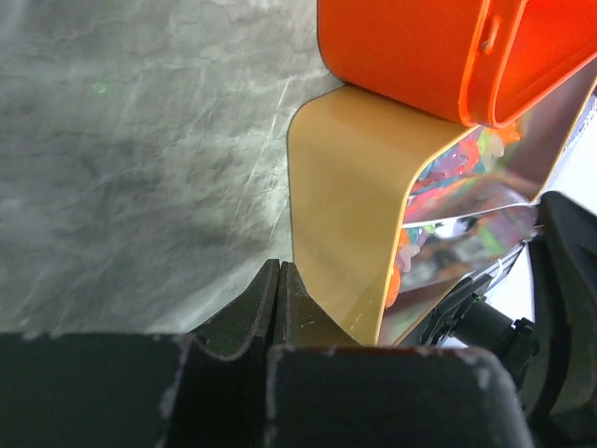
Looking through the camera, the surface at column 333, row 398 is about 1.2 in away.
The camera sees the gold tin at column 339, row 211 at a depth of 5.4 in.
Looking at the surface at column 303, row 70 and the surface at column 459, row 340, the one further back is the surface at column 459, row 340.
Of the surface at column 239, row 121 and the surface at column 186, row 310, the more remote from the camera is the surface at column 186, row 310.
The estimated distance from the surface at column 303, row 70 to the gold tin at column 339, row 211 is 1.9 in.
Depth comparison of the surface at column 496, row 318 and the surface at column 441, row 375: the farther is the surface at column 496, row 318.
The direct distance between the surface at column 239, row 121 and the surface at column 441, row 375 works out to 4.1 in.
